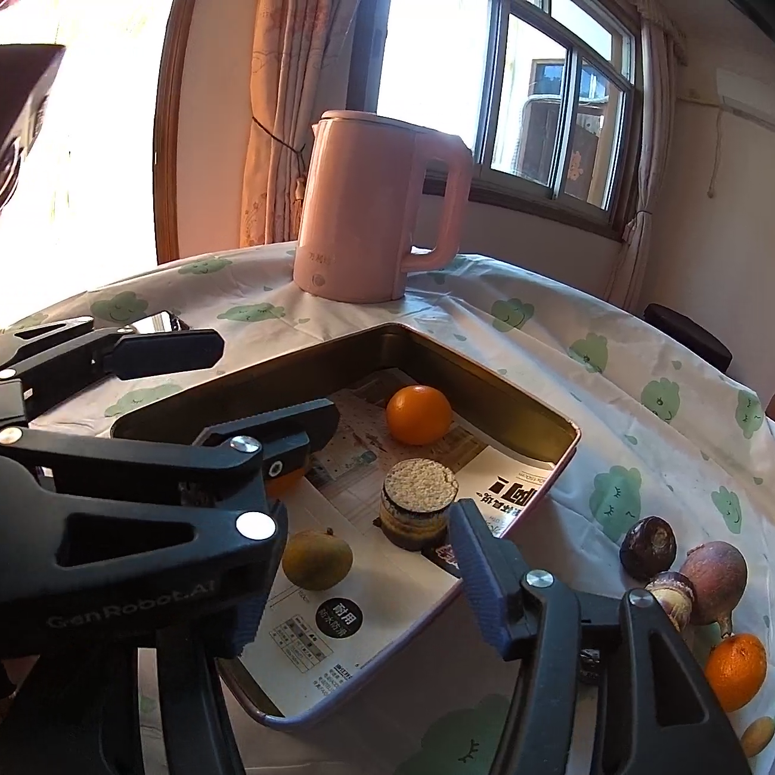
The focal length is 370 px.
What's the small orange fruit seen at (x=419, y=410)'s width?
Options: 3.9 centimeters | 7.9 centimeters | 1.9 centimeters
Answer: 3.9 centimeters
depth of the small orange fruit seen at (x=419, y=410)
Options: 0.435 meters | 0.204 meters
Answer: 0.204 meters
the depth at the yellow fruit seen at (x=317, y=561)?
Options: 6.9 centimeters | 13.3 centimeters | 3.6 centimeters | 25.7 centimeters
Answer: 13.3 centimeters
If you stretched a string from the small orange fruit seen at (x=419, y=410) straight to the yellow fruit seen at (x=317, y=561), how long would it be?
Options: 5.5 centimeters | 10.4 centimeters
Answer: 10.4 centimeters
